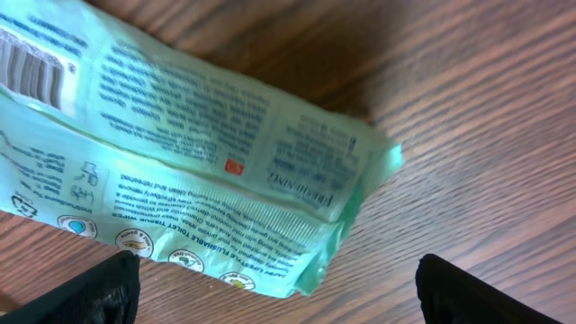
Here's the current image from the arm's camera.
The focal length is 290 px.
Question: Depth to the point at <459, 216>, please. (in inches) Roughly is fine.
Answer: about 5 in

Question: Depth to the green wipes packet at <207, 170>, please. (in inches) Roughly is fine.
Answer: about 4 in

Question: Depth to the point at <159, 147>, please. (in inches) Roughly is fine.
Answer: about 3 in

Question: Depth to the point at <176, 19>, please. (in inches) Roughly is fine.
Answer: about 3 in

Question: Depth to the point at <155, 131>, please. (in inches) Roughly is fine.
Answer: about 3 in

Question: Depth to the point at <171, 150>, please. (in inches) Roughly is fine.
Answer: about 3 in

